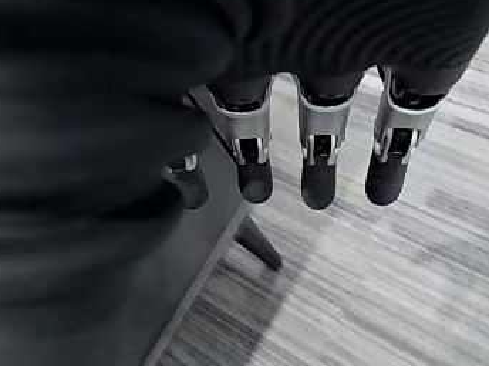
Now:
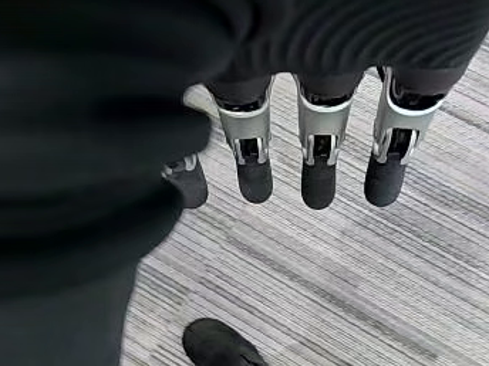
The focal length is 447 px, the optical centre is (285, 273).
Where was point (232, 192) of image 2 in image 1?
[350, 270]
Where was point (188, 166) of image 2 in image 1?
on the gripper
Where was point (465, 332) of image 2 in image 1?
out of view
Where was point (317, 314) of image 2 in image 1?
out of view
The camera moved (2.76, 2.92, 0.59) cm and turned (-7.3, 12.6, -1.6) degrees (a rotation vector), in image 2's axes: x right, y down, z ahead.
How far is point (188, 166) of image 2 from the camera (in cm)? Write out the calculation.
Same point in image 1: it moves with the camera, so can't triangulate
Estimated depth: about 16.0 cm
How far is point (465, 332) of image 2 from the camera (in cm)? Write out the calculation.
Same point in image 1: out of view, so can't triangulate
Estimated depth: about 57.8 cm
